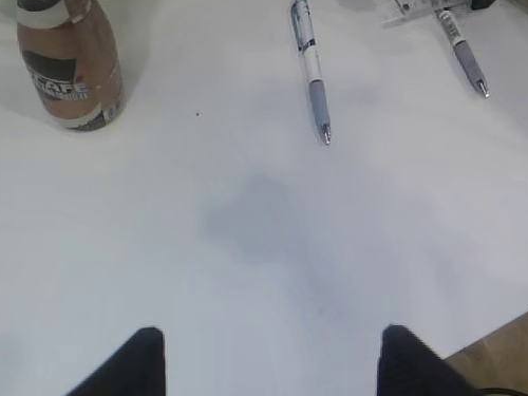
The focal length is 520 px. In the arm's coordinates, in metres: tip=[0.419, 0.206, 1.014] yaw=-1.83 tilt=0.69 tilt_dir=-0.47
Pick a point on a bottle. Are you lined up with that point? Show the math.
Bottle: at (67, 42)
Where the gripper would land if it went straight down: (204, 380)
Error right in the picture ~ -0.093 m
Error up in the picture ~ 0.181 m
Picture right, in the arm's axes = (cos(yaw), sin(yaw)) = (cos(-1.83), sin(-1.83)) = (-0.256, -0.967)
Picture up, in the arm's axes = (-sin(yaw), cos(yaw)) = (0.967, -0.256)
Move = error right * picture right + error up * picture up = -0.093 * (-0.256, -0.967) + 0.181 * (0.967, -0.256) = (0.199, 0.044) m
New position = tip + move = (0.419, 0.206) + (0.199, 0.044) = (0.618, 0.250) m
Distance to move = sqrt(0.199**2 + 0.044**2) = 0.204 m
Lined up (within 0.02 m)? 0.204 >= 0.02, so no
